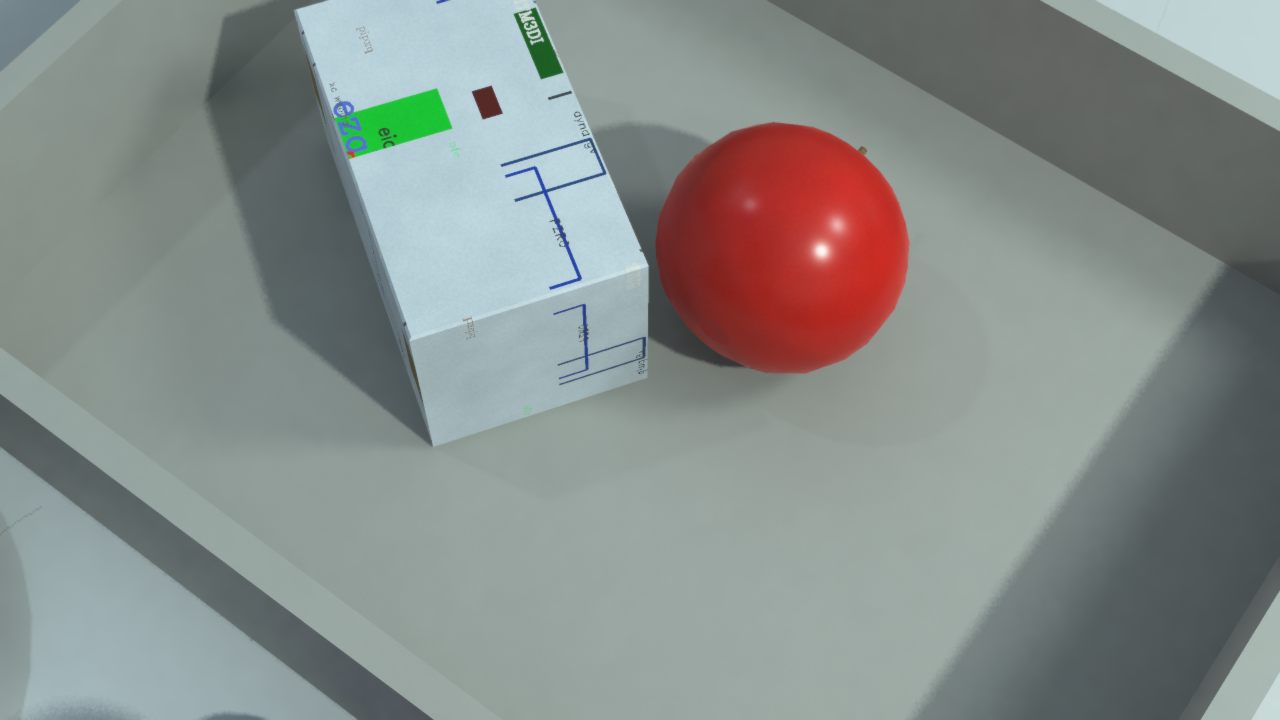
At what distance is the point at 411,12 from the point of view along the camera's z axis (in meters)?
0.570

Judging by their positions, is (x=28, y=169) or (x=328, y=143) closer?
(x=28, y=169)

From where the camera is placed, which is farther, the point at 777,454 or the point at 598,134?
the point at 598,134

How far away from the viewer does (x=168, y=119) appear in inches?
24.67

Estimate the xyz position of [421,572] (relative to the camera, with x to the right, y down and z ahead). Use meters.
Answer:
(-0.066, 0.065, 0.558)

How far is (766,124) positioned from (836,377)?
0.087 m

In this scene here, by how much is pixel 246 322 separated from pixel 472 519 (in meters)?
0.104

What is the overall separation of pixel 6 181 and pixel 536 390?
0.583 ft

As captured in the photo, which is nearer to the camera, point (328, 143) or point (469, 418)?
point (469, 418)

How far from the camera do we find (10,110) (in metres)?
0.555

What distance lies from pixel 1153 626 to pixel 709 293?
0.548 feet

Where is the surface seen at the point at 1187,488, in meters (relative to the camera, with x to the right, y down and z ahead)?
(0.171, 0.040, 0.572)

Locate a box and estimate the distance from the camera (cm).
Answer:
[479, 206], 53.6 cm

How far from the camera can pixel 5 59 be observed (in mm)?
652

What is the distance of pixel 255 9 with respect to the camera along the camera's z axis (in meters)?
0.634

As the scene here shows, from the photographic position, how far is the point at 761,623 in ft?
1.808

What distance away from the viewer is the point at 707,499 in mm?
570

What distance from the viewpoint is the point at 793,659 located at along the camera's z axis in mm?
546
